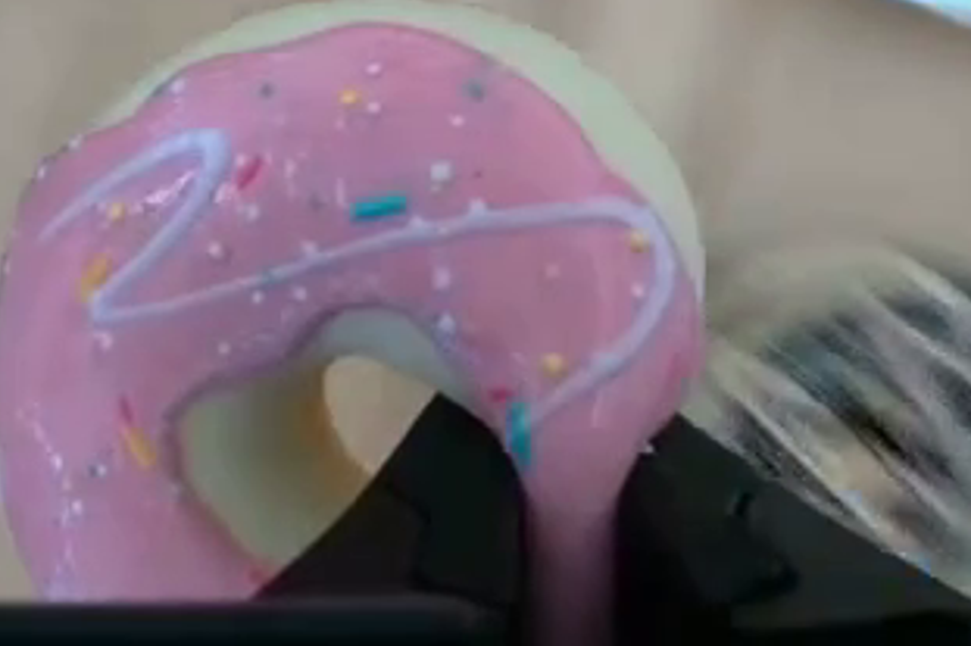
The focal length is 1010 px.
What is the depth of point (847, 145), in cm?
27.9
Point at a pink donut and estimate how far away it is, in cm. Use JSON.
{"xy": [345, 173], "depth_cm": 8.5}
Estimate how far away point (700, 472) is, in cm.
7.6
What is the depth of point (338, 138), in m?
0.086
